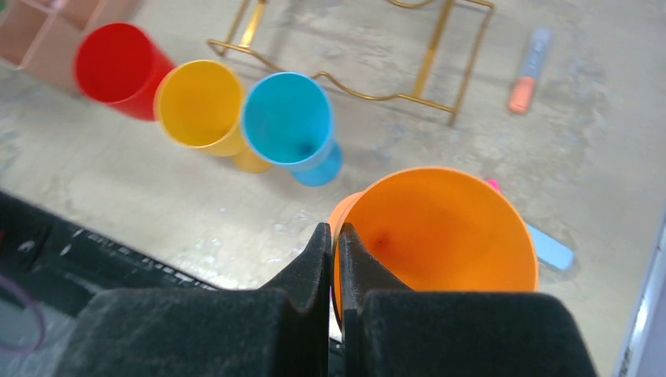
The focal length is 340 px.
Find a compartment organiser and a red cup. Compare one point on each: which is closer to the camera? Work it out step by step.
Compartment organiser: at (45, 25), depth ≈ 41.9 cm
Red cup: at (123, 66), depth ≈ 36.1 cm
Comparison: 36.1 < 41.9
Answer: red cup
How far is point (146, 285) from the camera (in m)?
0.455
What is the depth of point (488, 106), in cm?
45.0
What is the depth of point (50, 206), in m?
0.484
